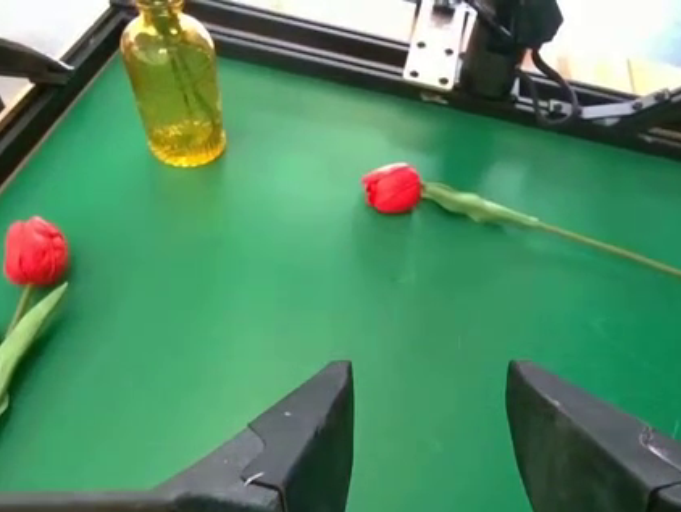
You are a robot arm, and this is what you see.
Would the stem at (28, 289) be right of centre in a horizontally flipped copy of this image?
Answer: Yes
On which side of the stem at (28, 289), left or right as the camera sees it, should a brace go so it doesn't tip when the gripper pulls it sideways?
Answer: Right
